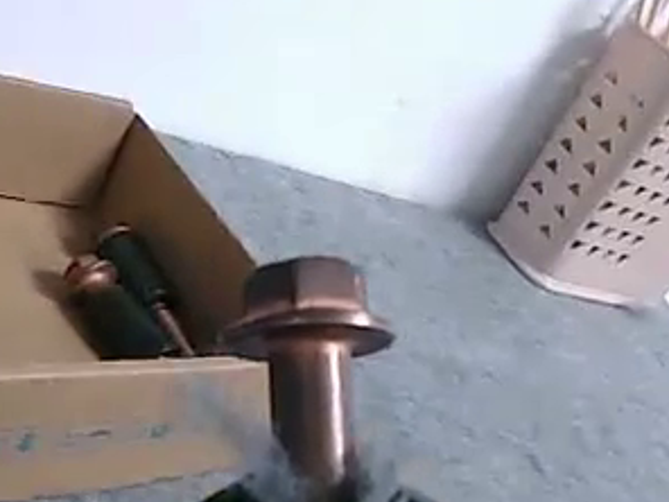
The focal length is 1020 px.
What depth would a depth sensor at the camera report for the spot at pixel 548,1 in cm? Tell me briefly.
60.7 centimeters, roughly.
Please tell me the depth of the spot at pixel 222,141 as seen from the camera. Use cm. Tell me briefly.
Depth: 56.4 centimeters.
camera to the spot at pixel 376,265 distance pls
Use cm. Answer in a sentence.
The depth is 54.6 centimeters.
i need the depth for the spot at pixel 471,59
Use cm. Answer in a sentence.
I'd say 60.9 centimeters.
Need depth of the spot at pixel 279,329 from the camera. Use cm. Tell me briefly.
Approximately 13.2 centimeters.
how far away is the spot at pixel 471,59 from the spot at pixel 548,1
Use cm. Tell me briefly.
5.5 centimeters or so.
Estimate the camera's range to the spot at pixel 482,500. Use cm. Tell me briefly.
Estimated at 40.5 centimeters.
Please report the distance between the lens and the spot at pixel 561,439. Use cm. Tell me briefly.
48.8 centimeters.
